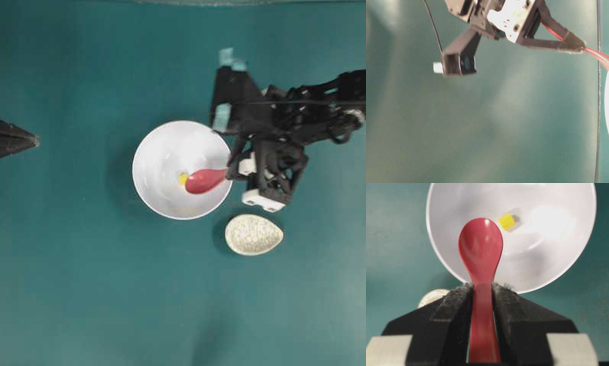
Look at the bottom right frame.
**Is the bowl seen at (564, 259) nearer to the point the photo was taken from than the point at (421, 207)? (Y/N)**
Y

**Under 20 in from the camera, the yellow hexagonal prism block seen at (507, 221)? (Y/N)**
Y

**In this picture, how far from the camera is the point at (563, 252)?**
22.9 cm

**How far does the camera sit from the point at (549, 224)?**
25.9 cm

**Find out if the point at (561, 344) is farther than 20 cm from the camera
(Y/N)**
N

